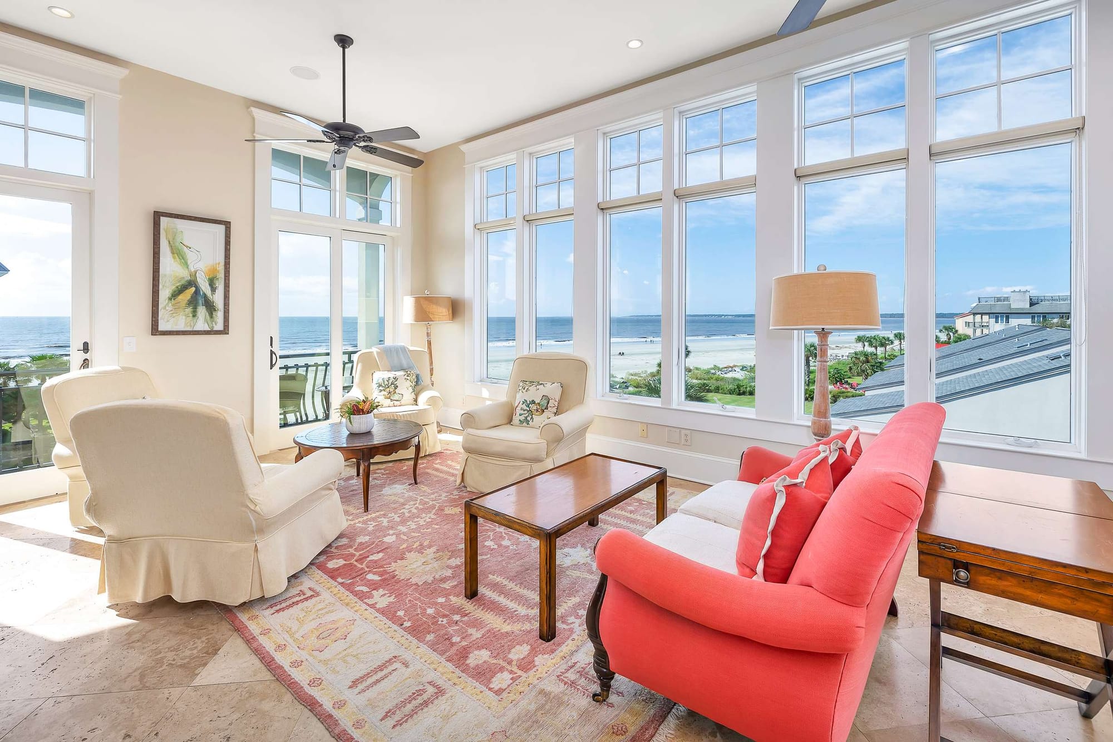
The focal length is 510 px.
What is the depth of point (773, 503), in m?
1.353
